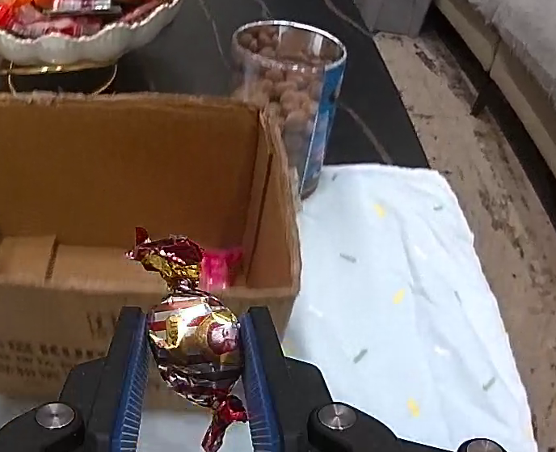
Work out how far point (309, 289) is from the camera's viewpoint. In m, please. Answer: about 0.406 meters
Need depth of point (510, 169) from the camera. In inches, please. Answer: about 48.8 inches
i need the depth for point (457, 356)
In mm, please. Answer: about 377 millimeters
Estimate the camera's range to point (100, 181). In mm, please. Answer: about 342 millimeters
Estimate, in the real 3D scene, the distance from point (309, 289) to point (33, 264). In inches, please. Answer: about 8.9 inches
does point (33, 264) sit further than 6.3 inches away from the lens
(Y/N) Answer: Y
